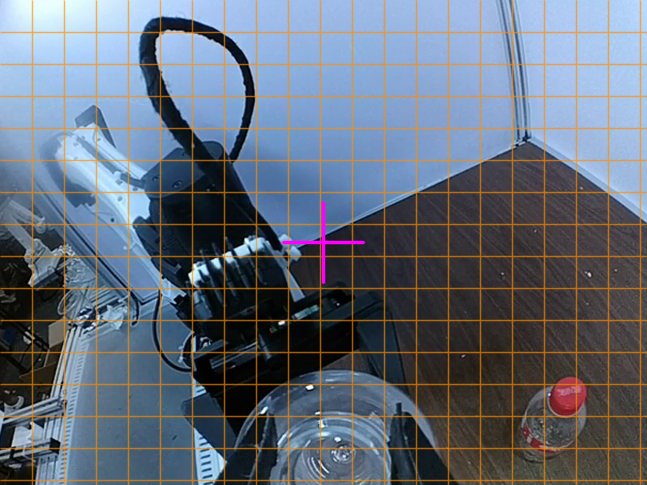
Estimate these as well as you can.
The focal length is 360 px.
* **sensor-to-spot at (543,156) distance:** 66.8cm
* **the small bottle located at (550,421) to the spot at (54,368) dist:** 163.8cm
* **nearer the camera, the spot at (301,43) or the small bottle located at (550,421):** the small bottle located at (550,421)
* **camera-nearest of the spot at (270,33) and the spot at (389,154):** the spot at (270,33)
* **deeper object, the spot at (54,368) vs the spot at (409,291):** the spot at (54,368)
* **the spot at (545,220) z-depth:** 55.3cm
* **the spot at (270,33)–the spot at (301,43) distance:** 5.7cm
